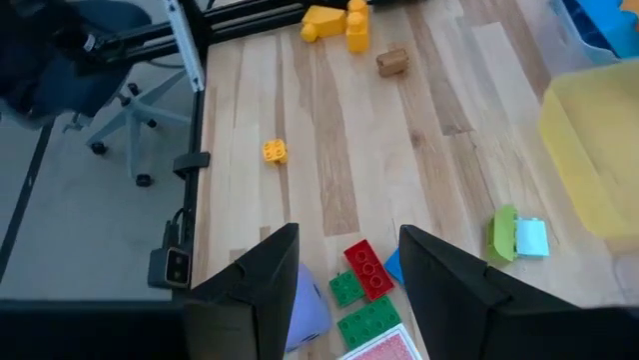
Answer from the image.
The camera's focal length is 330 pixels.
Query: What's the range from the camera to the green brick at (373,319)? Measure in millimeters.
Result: About 351 mm.
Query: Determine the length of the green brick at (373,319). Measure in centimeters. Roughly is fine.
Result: About 6 cm.
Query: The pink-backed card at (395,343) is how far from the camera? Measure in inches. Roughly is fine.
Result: About 13 in.
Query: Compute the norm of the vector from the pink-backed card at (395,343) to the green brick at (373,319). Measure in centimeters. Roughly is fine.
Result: About 3 cm.
